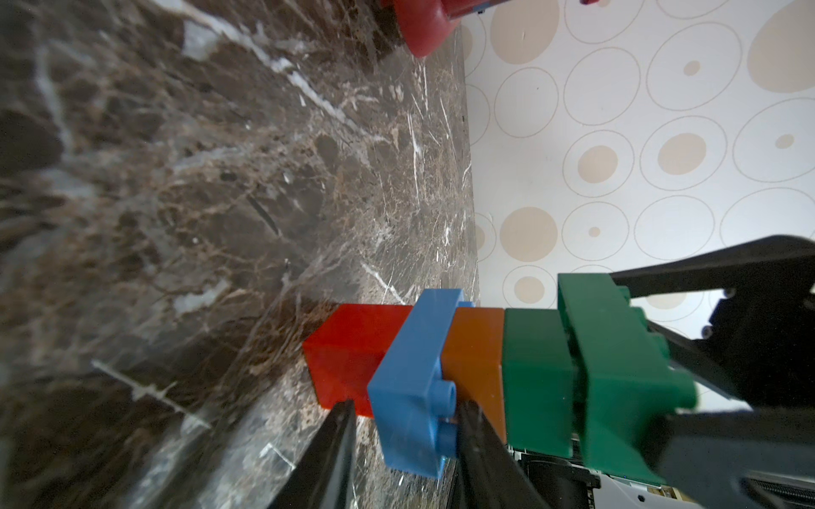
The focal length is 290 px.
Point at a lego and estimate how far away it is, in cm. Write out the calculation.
Location: (471, 354)
Edge pixels: (442, 375), (501, 374)
Size in pixels = sqrt((501 - 442)**2 + (375 - 374)**2) = 59 px
Physical size ~ 1.8 cm
Depth = focal length * physical size / size in pixels = 290 * 1.8 / 59 = 8.8 cm
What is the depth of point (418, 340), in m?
0.102
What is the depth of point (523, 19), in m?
0.473
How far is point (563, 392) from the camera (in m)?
0.082
